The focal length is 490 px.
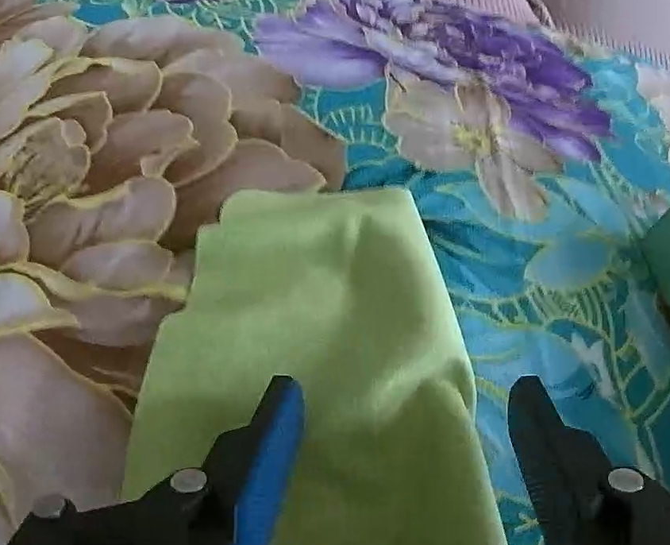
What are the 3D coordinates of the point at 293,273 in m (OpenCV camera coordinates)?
(-0.013, 0.000, 0.149)

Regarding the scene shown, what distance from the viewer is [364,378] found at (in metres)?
0.13

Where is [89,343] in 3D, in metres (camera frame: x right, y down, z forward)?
(-0.079, 0.022, 0.140)

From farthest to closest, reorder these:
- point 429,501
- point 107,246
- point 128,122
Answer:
point 128,122 → point 107,246 → point 429,501

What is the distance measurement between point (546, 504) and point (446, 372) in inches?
2.01

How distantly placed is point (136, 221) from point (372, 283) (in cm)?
8.8

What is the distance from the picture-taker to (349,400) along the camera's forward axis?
12.6 centimetres

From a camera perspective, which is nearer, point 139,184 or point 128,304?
point 128,304

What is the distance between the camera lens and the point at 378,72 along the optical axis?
0.23 metres

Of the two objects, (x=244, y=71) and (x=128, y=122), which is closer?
(x=128, y=122)

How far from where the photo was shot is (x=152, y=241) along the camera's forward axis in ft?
0.53

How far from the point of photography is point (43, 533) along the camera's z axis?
64mm

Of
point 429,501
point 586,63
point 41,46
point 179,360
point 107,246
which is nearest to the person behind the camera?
point 429,501

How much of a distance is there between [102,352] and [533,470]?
4.94 inches

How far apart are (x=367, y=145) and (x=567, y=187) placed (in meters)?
0.09

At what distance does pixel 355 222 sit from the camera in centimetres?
15.6

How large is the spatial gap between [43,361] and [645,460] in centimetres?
20.5

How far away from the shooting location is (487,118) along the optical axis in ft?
0.72

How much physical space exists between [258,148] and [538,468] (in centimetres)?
15.5

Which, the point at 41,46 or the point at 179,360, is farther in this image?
the point at 41,46

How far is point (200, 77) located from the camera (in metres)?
0.21

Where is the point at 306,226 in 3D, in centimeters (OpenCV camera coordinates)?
(-0.9, -1.5, 15.6)

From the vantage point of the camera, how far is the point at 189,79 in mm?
211
